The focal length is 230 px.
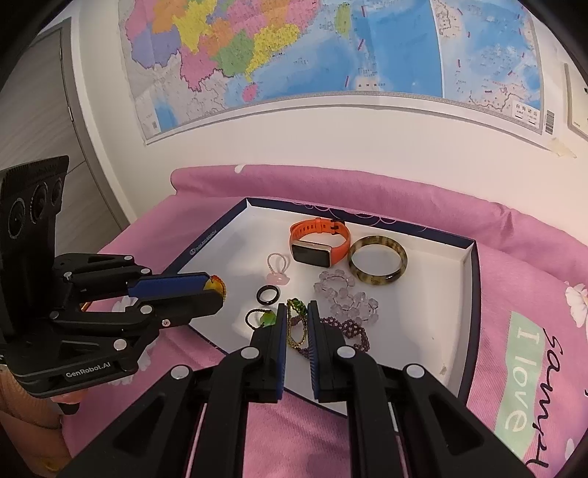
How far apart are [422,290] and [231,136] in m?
0.394

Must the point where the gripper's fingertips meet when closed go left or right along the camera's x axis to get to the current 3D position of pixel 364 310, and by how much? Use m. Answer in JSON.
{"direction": "right", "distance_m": 0.057}

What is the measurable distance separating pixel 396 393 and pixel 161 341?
8.71 inches

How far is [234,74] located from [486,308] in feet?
1.496

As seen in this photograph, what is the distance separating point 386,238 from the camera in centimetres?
22.7

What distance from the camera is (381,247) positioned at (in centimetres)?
23.0

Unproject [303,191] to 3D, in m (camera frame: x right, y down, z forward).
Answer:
(0.012, -0.096, 0.333)

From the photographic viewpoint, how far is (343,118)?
0.250 m

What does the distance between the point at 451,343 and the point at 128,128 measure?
99.9cm

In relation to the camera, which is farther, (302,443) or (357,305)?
(357,305)

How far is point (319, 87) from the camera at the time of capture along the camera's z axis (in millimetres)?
233

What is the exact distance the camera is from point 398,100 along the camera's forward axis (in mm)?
196

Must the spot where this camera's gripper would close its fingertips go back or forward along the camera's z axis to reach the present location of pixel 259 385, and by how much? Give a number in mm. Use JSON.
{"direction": "back", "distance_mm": 62}

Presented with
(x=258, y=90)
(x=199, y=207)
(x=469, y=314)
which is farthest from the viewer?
(x=199, y=207)

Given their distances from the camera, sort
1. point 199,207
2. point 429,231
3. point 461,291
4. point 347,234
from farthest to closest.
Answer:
point 199,207 → point 347,234 → point 429,231 → point 461,291

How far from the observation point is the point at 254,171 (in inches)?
14.69

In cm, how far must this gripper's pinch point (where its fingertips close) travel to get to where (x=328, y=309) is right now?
6.8

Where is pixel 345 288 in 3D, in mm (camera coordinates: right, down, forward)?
(45, 31, 199)

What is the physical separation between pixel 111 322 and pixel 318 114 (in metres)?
0.314

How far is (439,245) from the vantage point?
0.198m

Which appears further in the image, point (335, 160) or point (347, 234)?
point (335, 160)

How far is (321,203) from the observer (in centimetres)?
32.5

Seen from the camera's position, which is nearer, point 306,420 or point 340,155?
point 306,420

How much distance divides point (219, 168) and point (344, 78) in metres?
0.308

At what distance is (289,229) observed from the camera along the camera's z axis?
279 mm

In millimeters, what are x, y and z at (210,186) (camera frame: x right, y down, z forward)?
(-183, -147, 448)

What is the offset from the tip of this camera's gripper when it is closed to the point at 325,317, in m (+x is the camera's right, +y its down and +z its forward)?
(0.024, 0.016, 0.054)
